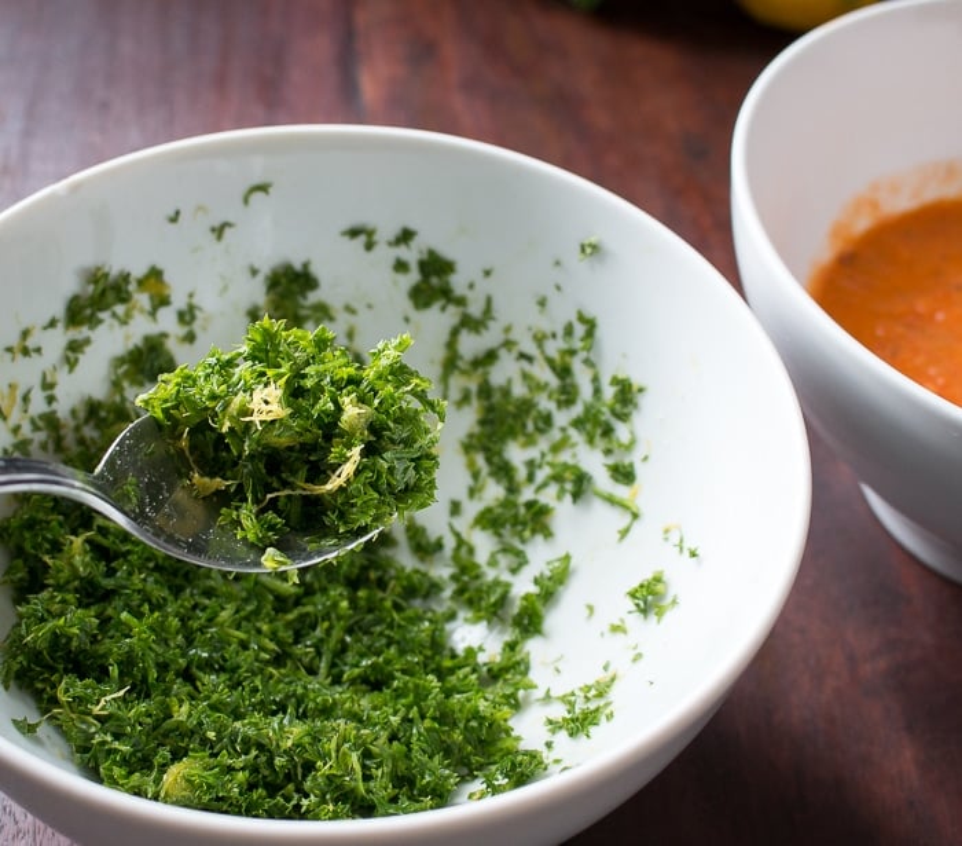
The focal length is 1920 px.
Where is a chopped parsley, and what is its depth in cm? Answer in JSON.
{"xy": [303, 432], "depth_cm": 32.5}
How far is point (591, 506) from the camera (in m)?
0.364
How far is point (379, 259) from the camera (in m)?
0.380
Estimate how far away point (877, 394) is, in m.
0.327
